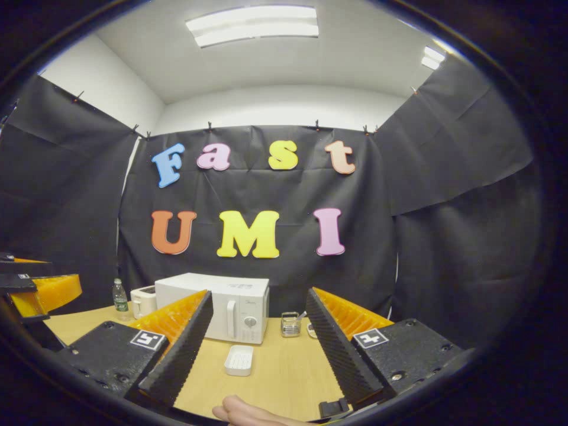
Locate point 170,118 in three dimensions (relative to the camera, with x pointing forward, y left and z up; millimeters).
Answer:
(1793, 1370, 1394)

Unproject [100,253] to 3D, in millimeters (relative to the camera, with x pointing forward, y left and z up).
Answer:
(713, 1092, -279)

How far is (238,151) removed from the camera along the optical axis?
1239mm

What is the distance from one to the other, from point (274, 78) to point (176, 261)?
257.1cm

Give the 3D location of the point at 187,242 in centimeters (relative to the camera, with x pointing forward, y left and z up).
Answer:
(102.2, 57.2, -20.5)

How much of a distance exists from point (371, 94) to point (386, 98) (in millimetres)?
237

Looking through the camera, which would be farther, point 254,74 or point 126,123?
point 254,74

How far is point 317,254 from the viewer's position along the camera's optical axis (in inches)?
41.24

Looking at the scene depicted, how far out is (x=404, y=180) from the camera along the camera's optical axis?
1004 mm

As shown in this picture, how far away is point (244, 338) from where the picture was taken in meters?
0.521

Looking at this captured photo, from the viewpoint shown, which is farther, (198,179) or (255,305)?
(198,179)

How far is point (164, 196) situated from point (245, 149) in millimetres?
681

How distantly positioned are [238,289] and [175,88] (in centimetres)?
278.7

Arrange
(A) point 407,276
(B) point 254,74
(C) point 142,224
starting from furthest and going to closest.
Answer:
(B) point 254,74 > (C) point 142,224 > (A) point 407,276

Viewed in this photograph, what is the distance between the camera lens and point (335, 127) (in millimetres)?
1383

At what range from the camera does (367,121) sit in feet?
5.637

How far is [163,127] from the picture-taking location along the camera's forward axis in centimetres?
174.0

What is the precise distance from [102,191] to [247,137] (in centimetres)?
113.7

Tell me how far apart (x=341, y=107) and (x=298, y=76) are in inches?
31.53

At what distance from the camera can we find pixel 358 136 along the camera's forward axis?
1.325 meters

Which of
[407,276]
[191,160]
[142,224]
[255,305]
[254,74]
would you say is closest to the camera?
[255,305]

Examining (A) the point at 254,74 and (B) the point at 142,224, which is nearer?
(B) the point at 142,224

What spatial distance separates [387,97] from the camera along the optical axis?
191.4 cm
